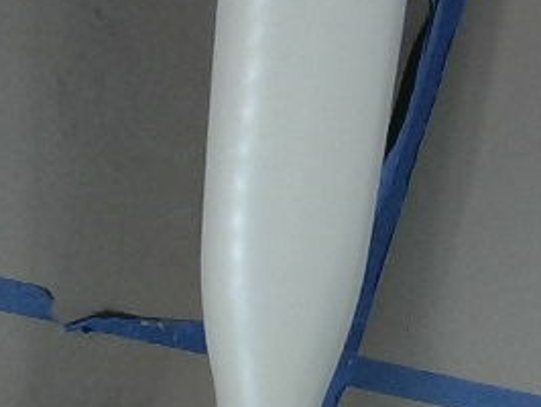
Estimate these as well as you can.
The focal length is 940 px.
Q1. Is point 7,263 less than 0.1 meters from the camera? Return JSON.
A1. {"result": false}

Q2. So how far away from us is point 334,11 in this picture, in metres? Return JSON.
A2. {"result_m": 0.202}

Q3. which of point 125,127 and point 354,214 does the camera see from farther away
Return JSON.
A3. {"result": "point 125,127"}

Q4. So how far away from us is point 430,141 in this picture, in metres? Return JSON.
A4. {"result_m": 0.258}

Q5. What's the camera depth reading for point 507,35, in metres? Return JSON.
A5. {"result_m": 0.252}

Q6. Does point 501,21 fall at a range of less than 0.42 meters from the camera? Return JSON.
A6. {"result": true}

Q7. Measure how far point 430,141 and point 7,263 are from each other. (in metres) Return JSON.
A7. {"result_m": 0.122}

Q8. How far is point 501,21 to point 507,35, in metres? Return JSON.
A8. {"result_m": 0.004}

